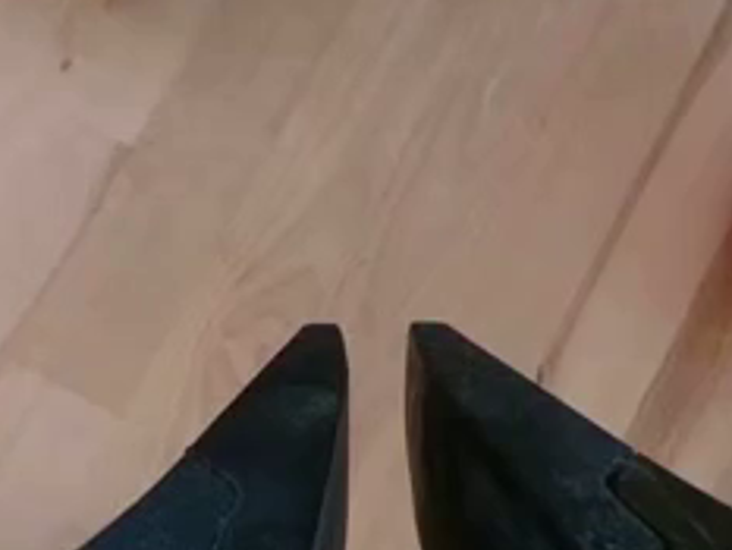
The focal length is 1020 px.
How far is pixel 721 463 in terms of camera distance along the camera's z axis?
0.450 metres

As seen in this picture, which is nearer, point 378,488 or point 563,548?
point 563,548

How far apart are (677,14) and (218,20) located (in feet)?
0.642

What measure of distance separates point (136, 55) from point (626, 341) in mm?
233

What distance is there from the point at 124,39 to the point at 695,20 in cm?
24.1

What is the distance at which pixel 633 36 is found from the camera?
431mm

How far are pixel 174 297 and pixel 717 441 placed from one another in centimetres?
23.8

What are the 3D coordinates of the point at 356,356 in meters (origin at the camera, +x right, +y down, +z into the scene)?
(-0.005, 0.032, 0.411)

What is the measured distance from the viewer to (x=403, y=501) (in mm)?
419

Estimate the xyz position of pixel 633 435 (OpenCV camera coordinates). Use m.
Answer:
(0.110, 0.066, 0.440)

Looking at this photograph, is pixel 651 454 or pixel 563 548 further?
pixel 651 454

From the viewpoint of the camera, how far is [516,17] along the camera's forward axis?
41.9 centimetres

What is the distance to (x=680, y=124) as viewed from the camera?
43.8 cm

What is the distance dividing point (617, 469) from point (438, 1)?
36.2cm

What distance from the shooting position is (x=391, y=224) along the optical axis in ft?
1.350

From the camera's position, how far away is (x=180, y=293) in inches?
15.50

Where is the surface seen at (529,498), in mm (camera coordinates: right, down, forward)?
(10, 14, 69)

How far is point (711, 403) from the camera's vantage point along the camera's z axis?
44.8 cm

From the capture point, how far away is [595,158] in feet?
1.411
